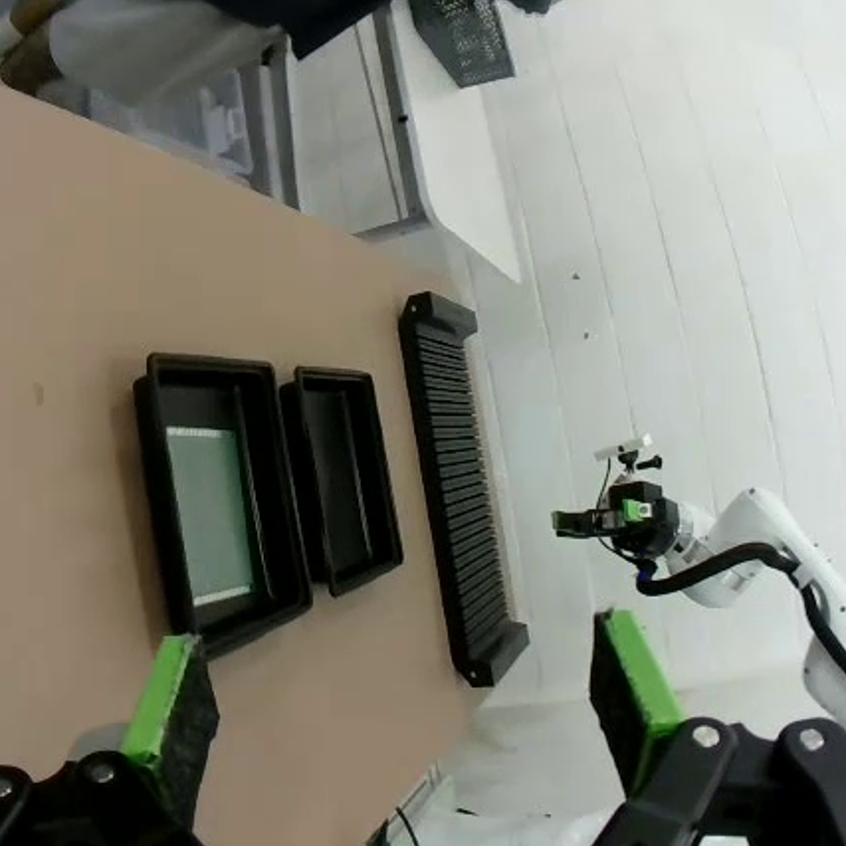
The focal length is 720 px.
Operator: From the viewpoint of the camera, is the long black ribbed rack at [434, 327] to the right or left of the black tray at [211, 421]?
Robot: Right.
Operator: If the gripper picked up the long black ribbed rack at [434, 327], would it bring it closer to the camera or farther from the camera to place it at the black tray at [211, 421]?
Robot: Closer.
